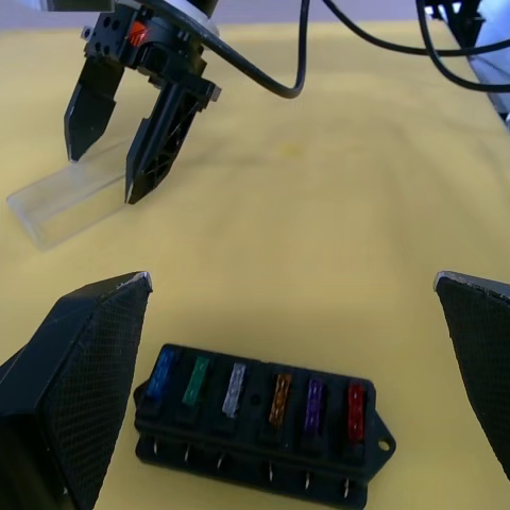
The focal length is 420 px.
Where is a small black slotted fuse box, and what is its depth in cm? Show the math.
Pixel: (282, 429)
Edge pixels: (250, 486), (277, 364)
Apparent span = sqrt((277 - 250)^2 + (486 - 364)^2) = 125 px
Actual span: about 4.7 cm
Distance from the camera = focal length * actual span / apparent span = 420 * 4.7 / 125 = 15.8 cm
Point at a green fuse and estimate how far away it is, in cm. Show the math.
Pixel: (194, 385)
Edge pixels: (188, 404), (205, 357)
Apparent span = sqrt((205 - 188)^2 + (404 - 357)^2) = 50 px
Actual span: about 1.9 cm
Distance from the camera = focal length * actual span / apparent span = 420 * 1.9 / 50 = 16.0 cm
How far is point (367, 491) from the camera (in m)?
0.16
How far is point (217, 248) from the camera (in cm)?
24.8
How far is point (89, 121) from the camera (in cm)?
28.9
